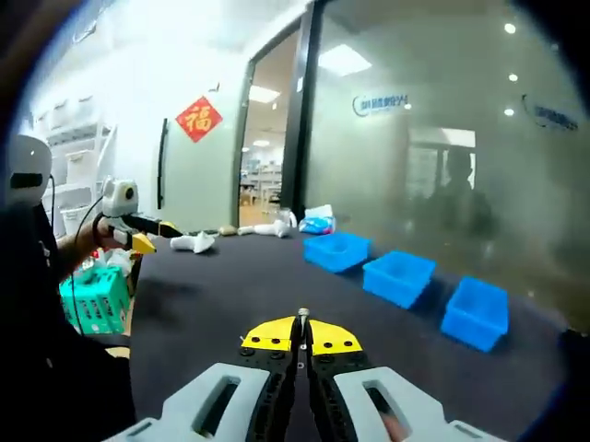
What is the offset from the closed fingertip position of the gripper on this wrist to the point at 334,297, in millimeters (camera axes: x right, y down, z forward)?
(44, 74, 216)

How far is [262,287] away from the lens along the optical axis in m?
0.357

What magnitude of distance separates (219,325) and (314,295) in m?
0.180

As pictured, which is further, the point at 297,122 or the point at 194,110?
the point at 194,110

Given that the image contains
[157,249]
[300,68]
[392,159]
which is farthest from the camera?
[300,68]

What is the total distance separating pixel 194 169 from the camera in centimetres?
148.2

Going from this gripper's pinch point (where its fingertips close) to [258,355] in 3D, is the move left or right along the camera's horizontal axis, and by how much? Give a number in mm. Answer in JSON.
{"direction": "left", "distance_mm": 30}

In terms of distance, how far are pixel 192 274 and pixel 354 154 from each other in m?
0.680

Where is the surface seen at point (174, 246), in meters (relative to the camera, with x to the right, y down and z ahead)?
(-0.362, 0.051, 0.458)

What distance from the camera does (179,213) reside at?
4.910ft

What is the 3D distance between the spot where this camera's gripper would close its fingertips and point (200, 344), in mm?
184

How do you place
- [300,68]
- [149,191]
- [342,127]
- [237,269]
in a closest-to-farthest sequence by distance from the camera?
[237,269] < [342,127] < [300,68] < [149,191]

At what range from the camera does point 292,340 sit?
0.271 feet

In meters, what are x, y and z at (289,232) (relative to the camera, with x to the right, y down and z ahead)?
(-0.060, 0.018, 0.767)

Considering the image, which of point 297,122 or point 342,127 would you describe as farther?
point 297,122

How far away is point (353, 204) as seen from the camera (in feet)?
2.445

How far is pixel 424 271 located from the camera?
388mm

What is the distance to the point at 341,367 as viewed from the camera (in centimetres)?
5.9

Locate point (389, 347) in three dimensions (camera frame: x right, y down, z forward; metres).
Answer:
(0.117, 0.165, 0.215)

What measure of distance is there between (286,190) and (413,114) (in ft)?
2.297

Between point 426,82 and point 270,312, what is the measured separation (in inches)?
30.37

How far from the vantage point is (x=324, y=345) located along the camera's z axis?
7.7 centimetres

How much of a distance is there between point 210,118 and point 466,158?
183.5 cm

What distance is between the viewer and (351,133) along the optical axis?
70.2 cm

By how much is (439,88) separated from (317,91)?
2.017 ft

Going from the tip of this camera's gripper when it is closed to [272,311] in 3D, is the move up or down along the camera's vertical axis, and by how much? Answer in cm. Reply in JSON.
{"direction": "down", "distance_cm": 7.8}

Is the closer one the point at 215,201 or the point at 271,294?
the point at 271,294
